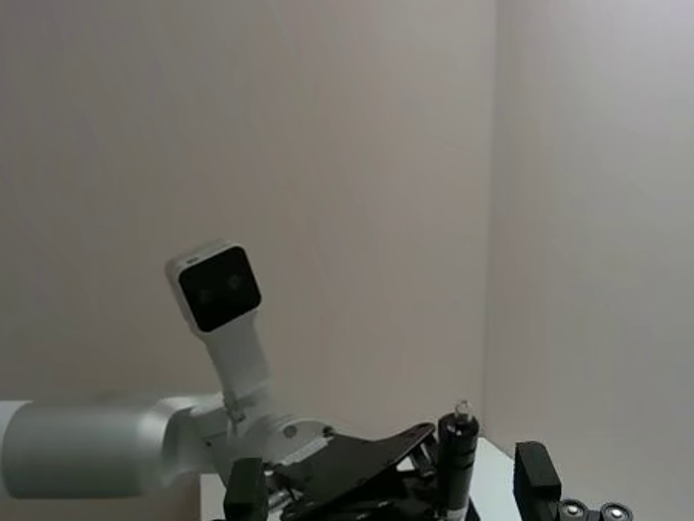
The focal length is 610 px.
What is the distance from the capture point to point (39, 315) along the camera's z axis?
82.7cm

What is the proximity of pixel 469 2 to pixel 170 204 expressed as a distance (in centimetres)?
52.3

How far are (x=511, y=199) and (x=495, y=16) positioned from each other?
27.7 cm

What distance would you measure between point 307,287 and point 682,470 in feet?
1.783

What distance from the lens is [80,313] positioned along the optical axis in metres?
0.841

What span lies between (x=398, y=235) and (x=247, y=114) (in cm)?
28.3

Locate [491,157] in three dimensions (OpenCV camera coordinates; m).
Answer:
(0.228, -0.161, 0.954)

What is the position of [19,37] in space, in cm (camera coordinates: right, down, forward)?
(-39.8, -27.1, 76.9)

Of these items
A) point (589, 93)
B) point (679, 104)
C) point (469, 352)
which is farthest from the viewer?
point (469, 352)

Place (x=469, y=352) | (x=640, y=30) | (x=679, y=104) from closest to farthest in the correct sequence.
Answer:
(x=679, y=104) → (x=640, y=30) → (x=469, y=352)

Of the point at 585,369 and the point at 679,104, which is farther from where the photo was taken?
the point at 585,369

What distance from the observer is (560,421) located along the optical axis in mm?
813

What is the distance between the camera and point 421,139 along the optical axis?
0.919 meters

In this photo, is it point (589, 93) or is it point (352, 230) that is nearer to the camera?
point (589, 93)

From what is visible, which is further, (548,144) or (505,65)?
(505,65)

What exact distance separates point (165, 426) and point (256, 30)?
582 mm

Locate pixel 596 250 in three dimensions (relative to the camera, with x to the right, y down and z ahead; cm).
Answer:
(30.5, -1.2, 72.9)

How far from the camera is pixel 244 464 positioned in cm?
16.7

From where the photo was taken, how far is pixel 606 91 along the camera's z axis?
69.7 centimetres

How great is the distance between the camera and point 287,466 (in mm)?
335

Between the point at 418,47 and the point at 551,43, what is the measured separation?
0.192 m

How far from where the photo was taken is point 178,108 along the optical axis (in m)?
0.828

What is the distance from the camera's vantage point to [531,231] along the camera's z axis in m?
0.862
